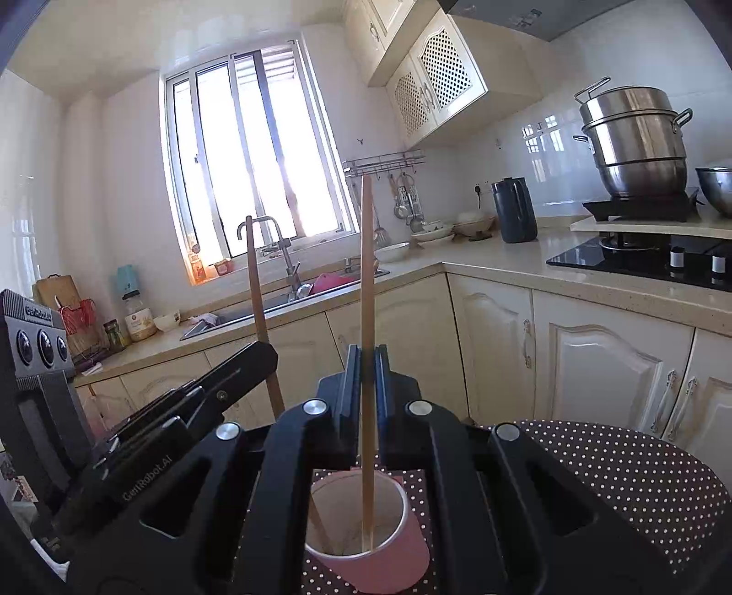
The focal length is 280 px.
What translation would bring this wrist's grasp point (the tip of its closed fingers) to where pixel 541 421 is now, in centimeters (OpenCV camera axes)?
(21.6, 13.8, 14.2)

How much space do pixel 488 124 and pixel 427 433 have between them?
1.448 meters

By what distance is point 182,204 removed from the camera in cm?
127.8

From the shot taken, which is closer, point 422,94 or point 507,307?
point 507,307

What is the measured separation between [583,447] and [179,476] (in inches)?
13.77

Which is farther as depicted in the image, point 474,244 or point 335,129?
point 335,129

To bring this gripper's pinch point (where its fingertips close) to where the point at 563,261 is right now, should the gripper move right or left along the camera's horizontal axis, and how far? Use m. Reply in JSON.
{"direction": "right", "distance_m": 0.449}

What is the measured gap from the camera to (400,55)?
3.422ft

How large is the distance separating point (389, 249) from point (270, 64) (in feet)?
4.642

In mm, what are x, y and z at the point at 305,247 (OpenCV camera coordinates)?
(-315, -173, 1418)

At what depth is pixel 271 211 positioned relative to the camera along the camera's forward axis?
1.436 meters

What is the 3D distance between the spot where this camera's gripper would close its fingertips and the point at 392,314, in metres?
0.808

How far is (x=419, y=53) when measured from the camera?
0.950 meters

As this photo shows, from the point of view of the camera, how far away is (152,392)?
0.749m

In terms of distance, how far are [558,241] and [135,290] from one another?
6.026 feet

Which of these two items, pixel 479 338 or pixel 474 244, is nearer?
pixel 479 338

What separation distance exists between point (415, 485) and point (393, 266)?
0.898 meters

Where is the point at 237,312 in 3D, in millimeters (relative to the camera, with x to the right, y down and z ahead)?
(-614, 147, 1227)

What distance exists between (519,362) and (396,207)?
105.1 cm

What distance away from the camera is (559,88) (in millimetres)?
691

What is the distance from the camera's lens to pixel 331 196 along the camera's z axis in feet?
4.912

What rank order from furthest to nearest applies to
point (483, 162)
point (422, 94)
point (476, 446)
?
point (483, 162), point (422, 94), point (476, 446)

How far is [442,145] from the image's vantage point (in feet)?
4.700

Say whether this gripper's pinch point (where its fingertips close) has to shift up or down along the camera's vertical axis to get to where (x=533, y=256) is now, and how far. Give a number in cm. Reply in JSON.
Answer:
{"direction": "up", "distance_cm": 10.5}

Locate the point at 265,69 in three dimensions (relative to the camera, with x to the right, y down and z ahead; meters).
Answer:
(-0.631, -1.311, 1.298)

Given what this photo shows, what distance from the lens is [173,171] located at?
122.6 centimetres

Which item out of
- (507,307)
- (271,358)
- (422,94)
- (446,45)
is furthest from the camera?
(422,94)
